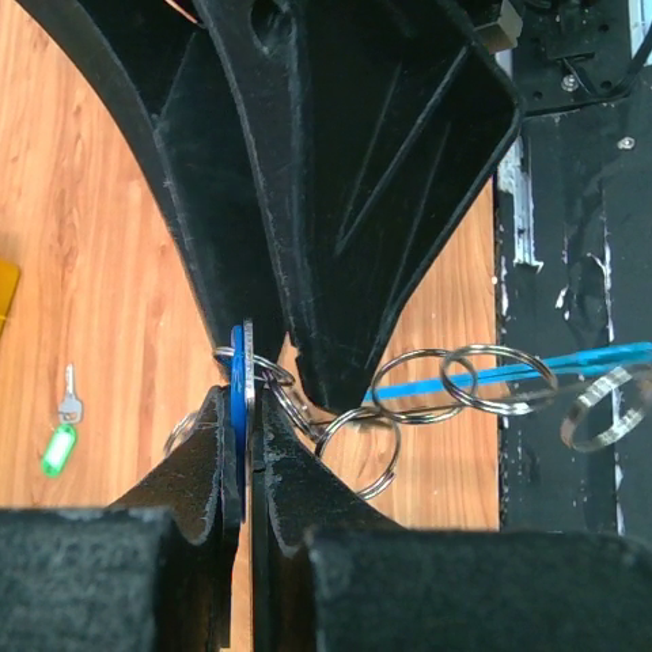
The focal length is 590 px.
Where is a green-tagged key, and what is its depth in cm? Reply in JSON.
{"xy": [64, 435], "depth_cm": 50.5}
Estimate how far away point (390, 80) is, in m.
0.120
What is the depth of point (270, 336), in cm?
15.3
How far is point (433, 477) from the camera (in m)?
0.387
